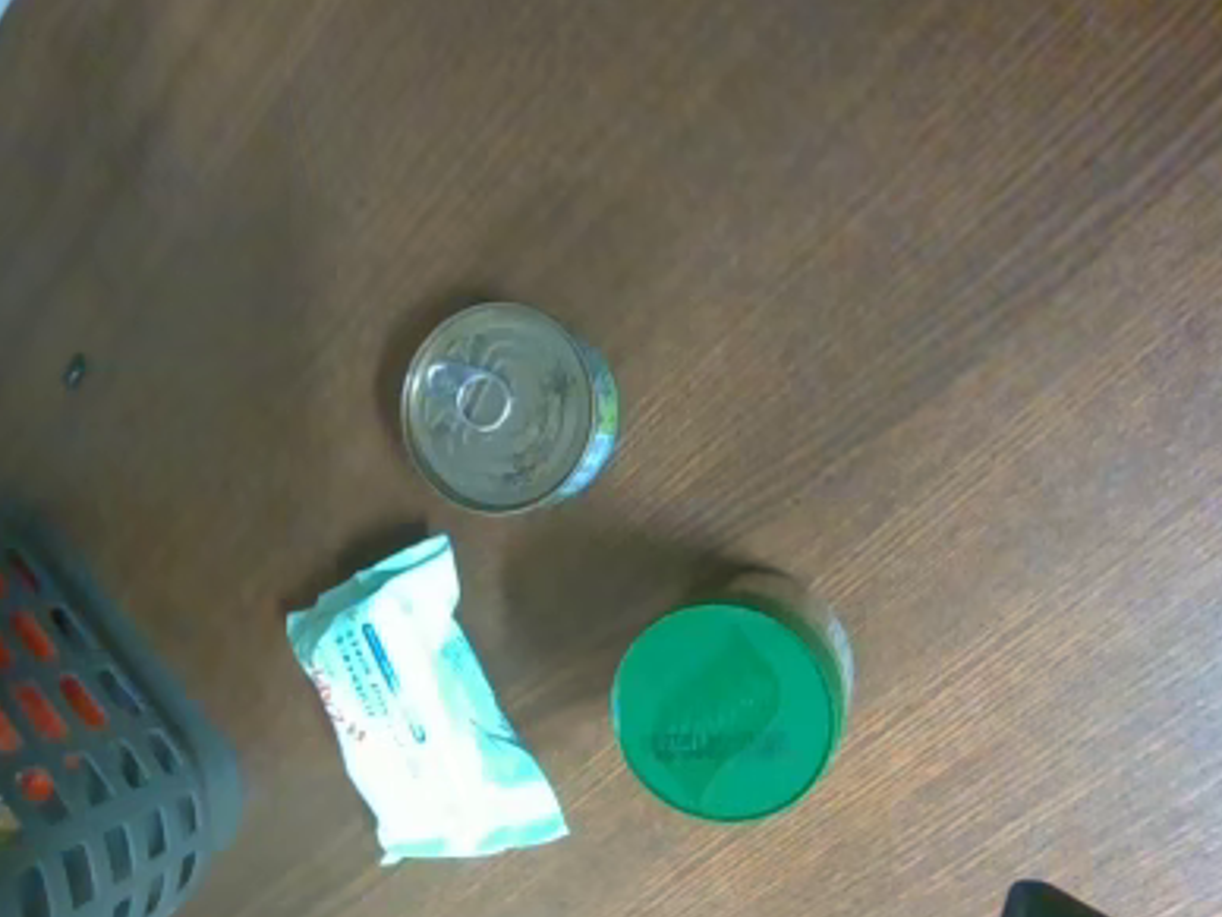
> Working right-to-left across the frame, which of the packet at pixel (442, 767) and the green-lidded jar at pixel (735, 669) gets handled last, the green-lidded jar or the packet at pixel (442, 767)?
The packet
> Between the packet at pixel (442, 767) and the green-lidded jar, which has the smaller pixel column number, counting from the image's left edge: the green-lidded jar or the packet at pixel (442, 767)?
The packet
